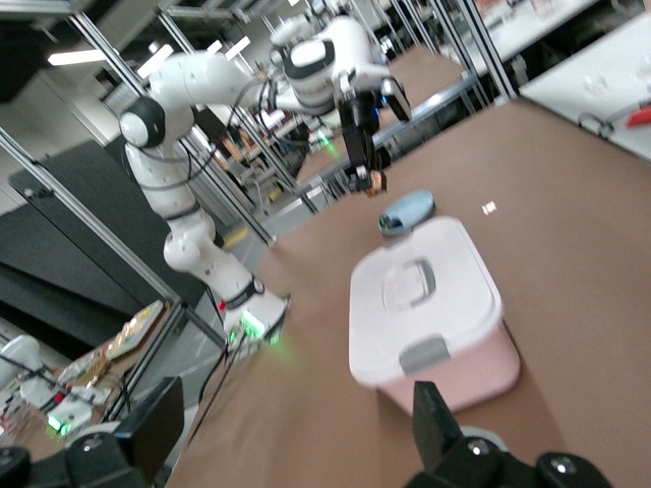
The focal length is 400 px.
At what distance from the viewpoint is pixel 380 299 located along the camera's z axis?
64.0 cm

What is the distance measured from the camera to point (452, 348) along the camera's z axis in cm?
49.3

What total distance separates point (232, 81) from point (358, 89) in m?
0.30

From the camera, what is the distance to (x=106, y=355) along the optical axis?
1.53m

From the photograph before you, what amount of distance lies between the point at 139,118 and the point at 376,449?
76.9 centimetres

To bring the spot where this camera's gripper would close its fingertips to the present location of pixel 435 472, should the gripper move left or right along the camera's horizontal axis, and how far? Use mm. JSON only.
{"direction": "right", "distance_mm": 37}

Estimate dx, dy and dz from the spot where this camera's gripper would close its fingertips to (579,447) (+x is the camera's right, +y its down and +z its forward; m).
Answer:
(0.307, 0.179, 0.296)

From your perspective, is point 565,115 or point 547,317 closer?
point 547,317

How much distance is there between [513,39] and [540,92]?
1084 millimetres

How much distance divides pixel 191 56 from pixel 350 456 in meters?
0.81

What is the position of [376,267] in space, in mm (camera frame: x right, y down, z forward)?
(89, 40, 717)

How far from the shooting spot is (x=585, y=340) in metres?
0.56

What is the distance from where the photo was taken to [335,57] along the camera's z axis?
2.162 feet

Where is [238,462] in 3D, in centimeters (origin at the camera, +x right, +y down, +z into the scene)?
(-18.4, 44.6, 80.5)

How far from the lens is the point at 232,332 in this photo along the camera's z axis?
114.6 centimetres

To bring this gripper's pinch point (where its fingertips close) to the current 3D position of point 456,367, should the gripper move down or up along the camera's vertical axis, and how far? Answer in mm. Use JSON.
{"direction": "down", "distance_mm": 106}

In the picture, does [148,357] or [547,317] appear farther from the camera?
[148,357]

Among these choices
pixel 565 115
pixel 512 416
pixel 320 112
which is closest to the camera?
pixel 512 416

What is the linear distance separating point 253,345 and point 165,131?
0.64m

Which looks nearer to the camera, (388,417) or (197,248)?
(388,417)

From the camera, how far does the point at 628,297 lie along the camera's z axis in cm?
56.6

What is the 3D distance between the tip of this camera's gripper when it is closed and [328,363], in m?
0.74

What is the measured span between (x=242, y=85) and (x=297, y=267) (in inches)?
29.08

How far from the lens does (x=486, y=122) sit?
1380 millimetres

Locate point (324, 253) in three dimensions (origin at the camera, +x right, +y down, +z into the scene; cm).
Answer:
(-1.0, 2.8, 136.0)

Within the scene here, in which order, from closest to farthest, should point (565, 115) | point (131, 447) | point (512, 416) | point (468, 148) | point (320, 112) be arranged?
point (131, 447) < point (512, 416) < point (320, 112) < point (565, 115) < point (468, 148)

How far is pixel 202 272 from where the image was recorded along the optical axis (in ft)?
3.47
